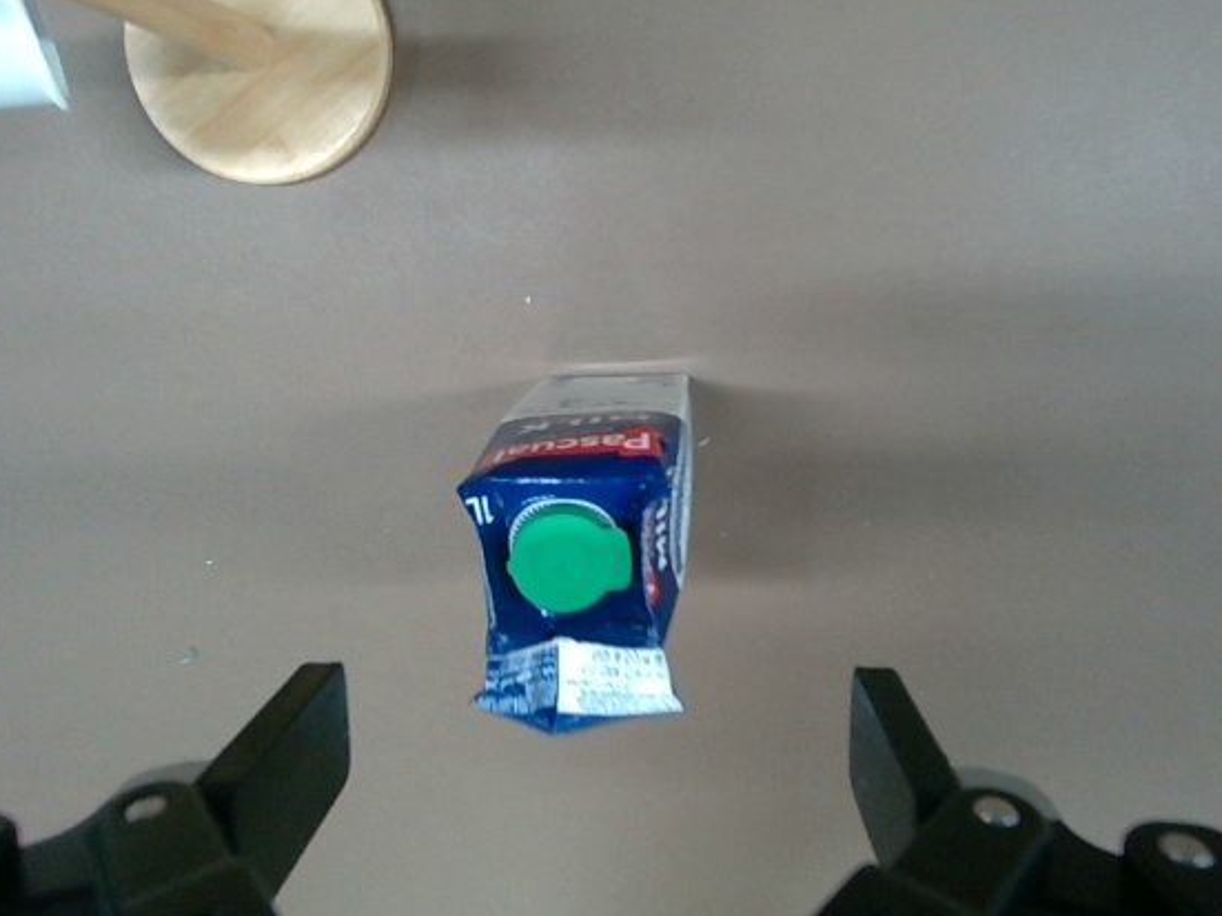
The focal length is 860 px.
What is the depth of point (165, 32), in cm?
33.3
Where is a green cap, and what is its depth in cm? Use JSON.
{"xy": [568, 555], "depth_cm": 24.9}
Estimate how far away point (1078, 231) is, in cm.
42.0
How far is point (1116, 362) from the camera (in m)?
0.432
